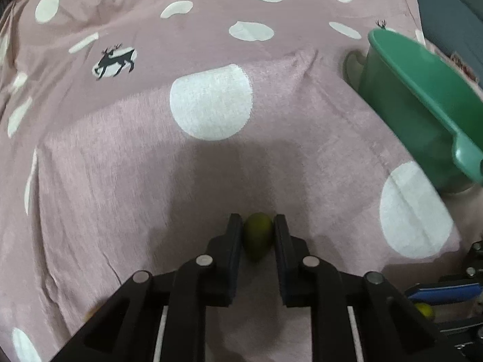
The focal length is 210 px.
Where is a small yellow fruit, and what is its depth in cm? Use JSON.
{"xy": [258, 235], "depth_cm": 11.1}
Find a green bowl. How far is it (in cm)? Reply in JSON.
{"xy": [437, 115], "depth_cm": 9.7}
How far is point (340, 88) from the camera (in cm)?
16.5
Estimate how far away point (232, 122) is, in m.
0.163
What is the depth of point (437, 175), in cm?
12.4
